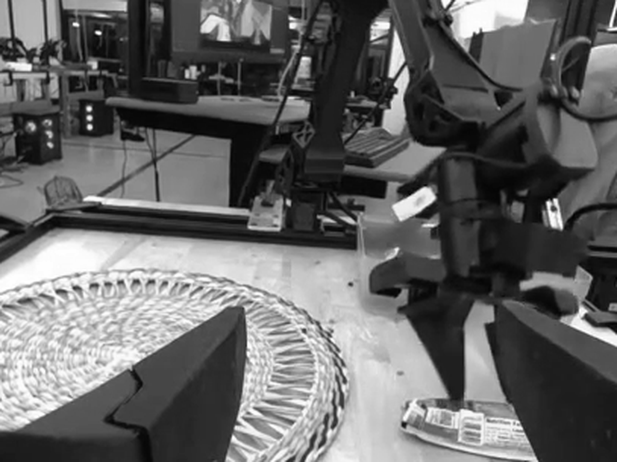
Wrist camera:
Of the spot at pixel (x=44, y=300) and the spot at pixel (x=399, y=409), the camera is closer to the spot at pixel (x=399, y=409).
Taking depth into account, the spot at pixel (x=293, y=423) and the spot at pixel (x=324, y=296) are 23.3 cm apart.
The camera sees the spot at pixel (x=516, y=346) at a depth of 9.5 cm.
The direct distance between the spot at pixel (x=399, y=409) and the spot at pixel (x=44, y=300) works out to 37.2 cm.
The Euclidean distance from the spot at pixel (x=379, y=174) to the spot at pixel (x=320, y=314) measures 55.9 cm.
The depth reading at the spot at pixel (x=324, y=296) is 58.5 cm.
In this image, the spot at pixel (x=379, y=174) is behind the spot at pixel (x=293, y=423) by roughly 67.7 cm.
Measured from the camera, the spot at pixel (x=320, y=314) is 54.1 cm away.
